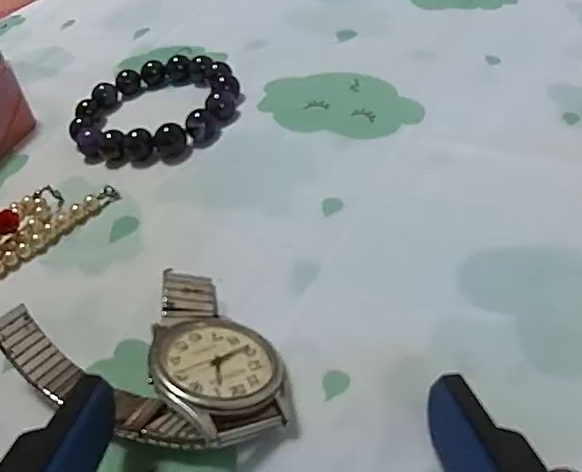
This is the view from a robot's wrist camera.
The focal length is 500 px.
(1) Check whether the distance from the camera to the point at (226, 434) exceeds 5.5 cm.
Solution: yes
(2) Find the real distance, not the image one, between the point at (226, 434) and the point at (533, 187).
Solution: approx. 12.4 cm
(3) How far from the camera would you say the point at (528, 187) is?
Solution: approx. 15.5 cm
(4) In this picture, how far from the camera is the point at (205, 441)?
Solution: approx. 10.9 cm
